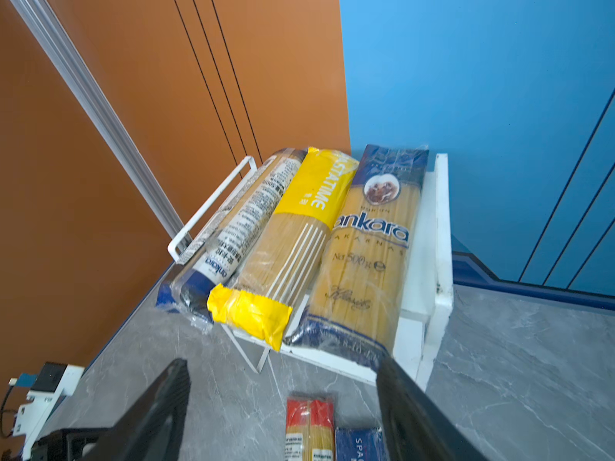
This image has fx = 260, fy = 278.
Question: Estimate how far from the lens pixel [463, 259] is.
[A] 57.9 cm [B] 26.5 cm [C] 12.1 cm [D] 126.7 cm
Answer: [A] 57.9 cm

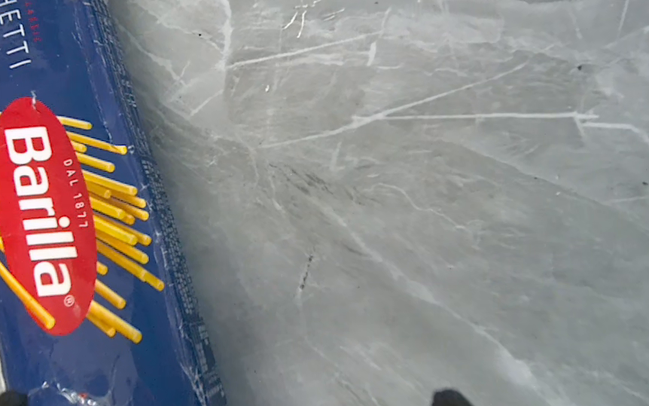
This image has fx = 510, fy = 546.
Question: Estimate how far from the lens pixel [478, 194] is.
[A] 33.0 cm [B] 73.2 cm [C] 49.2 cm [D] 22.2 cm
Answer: [D] 22.2 cm

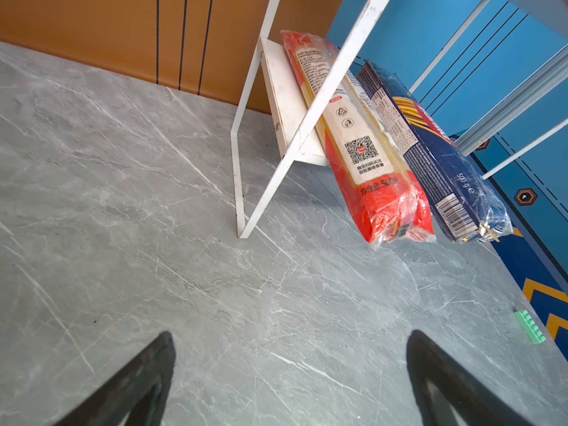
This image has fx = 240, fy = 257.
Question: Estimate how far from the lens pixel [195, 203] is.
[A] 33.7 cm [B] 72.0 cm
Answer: [A] 33.7 cm

